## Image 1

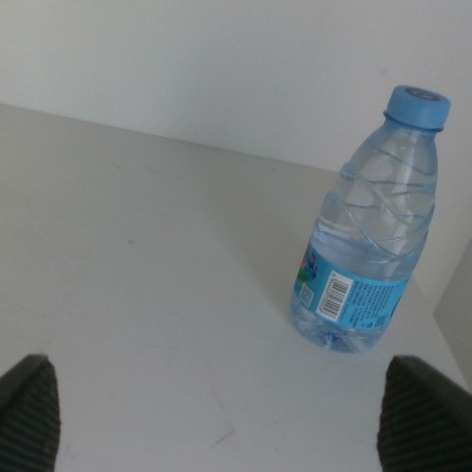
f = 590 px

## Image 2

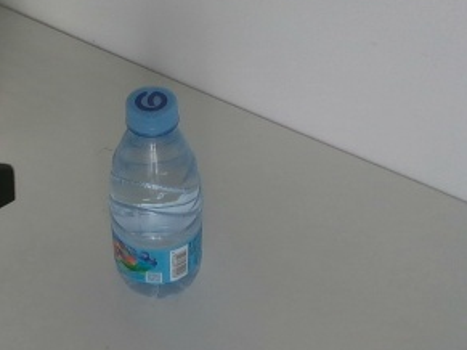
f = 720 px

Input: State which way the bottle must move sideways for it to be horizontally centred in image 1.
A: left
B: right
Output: A: left
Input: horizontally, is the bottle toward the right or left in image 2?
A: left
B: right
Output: A: left
